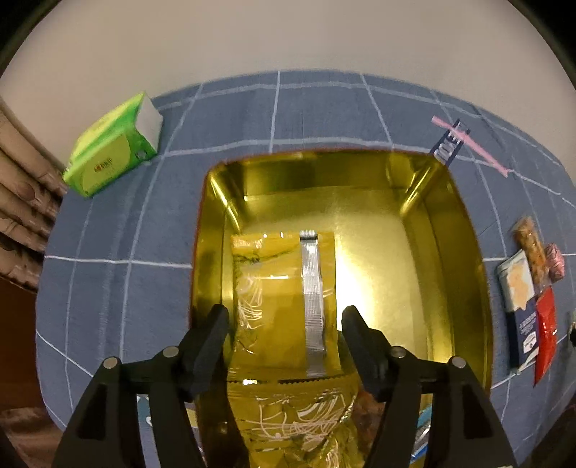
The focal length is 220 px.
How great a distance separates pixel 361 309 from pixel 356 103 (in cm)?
23.6

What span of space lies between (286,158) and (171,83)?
1.062 ft

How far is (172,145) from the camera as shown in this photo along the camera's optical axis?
0.722 ft

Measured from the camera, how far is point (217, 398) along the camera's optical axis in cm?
10.0

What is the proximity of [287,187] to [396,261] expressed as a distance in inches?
4.07

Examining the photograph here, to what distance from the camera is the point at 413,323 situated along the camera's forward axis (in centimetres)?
13.5

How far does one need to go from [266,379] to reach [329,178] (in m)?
0.146

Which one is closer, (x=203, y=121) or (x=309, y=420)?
(x=309, y=420)

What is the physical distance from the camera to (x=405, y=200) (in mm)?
168

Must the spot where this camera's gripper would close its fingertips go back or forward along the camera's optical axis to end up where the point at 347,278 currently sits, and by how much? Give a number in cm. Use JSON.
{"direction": "forward", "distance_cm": 2.1}

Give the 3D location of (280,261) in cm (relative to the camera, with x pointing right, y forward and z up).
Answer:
(-0.2, 14.6, -0.9)

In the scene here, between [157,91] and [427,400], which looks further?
[157,91]

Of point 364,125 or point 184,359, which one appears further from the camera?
point 364,125

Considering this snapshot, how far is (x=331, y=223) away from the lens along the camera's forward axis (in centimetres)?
16.7

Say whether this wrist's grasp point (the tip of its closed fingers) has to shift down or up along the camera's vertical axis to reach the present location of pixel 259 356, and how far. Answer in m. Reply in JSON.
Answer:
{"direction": "down", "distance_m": 0.029}

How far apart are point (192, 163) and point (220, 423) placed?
22.6cm

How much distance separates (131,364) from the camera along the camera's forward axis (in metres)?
0.063

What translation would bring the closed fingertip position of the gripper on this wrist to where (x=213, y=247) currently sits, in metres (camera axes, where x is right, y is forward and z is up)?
(-0.045, 0.008, 0.035)

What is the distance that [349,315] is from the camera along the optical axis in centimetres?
9.9

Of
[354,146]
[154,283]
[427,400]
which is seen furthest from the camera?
[354,146]

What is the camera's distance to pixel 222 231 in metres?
0.156

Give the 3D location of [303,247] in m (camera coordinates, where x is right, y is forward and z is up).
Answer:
(0.014, 0.151, 0.000)

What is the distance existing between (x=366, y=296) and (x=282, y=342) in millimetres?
67

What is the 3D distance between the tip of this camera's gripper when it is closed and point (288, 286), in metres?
0.013

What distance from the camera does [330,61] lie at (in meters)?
0.240

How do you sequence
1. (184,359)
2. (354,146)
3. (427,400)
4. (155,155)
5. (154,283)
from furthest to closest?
(155,155)
(354,146)
(154,283)
(427,400)
(184,359)

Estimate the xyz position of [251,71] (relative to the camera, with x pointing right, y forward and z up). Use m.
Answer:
(-0.050, 0.263, 0.276)
